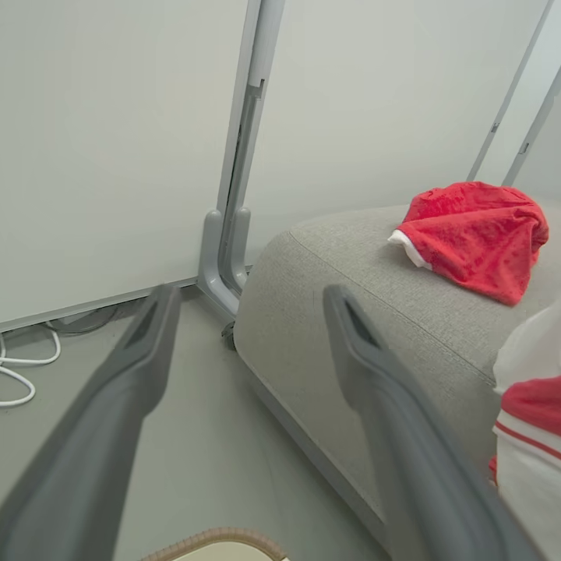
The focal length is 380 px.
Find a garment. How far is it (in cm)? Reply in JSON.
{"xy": [470, 234], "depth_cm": 42.3}
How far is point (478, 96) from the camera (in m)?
1.17
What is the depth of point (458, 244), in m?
0.42
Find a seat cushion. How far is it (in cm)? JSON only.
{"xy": [446, 328], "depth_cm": 37.9}
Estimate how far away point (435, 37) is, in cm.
92.6
